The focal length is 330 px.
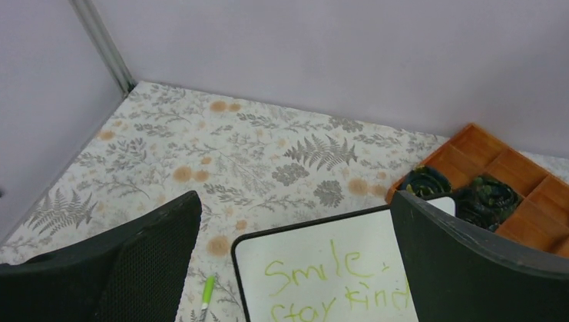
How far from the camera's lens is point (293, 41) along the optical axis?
0.651 m

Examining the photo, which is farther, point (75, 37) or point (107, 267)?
point (75, 37)

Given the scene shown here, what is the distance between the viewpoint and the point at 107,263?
7.9 cm

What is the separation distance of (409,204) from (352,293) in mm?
355

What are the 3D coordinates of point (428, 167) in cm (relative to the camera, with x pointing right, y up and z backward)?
(26.8, -1.1, -60.3)

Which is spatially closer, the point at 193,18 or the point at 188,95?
the point at 193,18

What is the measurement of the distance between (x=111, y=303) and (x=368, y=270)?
15.71 inches

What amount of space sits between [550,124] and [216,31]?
69.9cm

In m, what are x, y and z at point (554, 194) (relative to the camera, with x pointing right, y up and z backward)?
(0.507, -0.064, -0.596)

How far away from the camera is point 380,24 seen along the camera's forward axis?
574 millimetres

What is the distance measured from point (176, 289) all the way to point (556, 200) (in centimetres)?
72.7

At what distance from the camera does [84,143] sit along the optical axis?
791 millimetres

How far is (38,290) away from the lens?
59 millimetres

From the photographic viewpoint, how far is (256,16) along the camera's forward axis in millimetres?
631

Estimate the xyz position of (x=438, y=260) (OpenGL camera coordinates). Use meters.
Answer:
(0.047, -0.030, -0.099)

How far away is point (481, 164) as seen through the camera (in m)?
0.666

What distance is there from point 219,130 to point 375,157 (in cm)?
35.3

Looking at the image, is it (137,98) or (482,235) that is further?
(137,98)

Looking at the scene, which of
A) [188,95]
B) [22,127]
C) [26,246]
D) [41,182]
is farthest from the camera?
[188,95]

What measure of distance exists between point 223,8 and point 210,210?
387 millimetres

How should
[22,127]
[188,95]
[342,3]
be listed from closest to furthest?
[342,3] → [22,127] → [188,95]

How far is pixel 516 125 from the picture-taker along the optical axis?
0.657 meters

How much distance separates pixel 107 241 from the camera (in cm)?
8.8
